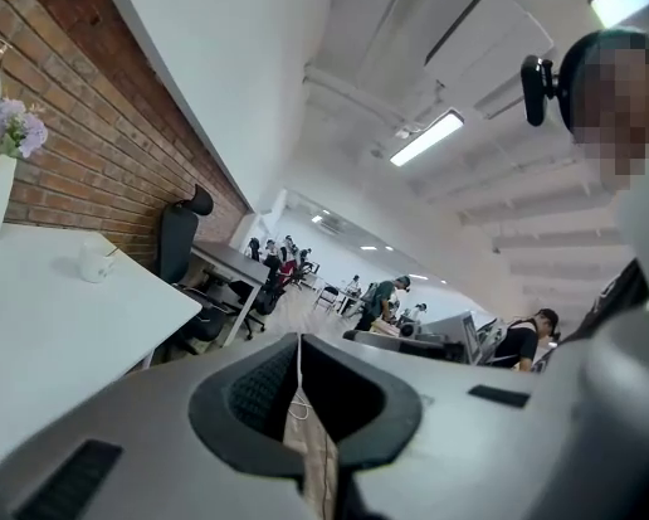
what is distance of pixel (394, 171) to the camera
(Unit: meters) 3.58 metres
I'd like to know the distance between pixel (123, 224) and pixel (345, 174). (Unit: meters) 3.54 metres
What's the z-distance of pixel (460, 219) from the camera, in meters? 4.15 metres
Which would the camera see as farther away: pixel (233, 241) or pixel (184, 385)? pixel (233, 241)
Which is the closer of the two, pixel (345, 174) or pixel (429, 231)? pixel (345, 174)
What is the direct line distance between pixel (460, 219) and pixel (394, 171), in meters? 2.16 metres
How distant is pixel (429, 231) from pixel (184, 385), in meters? 4.75 metres
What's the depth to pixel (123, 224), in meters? 0.64 metres
